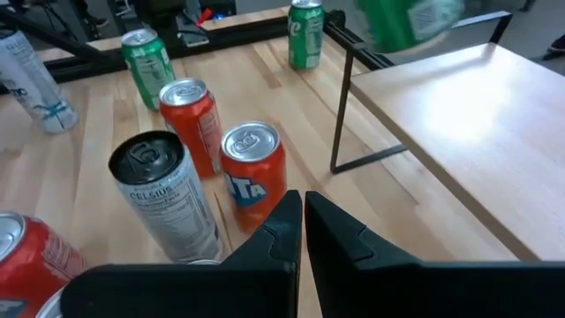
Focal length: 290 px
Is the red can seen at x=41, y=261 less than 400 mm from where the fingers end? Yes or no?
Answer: yes
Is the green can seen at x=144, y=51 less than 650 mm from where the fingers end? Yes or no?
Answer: yes
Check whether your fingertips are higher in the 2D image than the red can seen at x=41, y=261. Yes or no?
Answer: yes
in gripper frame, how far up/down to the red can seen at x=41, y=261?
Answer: down: 94 mm
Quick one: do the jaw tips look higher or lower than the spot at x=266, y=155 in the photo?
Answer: lower
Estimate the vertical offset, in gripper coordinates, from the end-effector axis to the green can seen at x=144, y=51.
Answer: up: 52 mm
